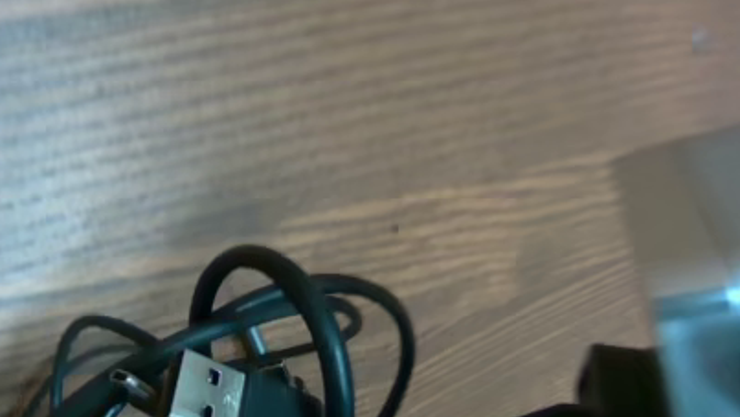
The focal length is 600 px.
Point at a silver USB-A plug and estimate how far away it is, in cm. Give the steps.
Pixel: (204, 395)
Opposite edges: (170, 386), (239, 409)
Apparent size = √((239 - 170)² + (409 - 386)²) = 73 px
True size ≈ 1.5 cm
Depth = focal length × true size / apparent size = 600 × 1.5 / 73 = 12.3 cm
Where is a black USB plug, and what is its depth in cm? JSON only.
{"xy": [241, 410], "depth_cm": 12.3}
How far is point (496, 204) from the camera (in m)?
0.345
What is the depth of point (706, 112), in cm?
46.2
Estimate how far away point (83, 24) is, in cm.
22.3
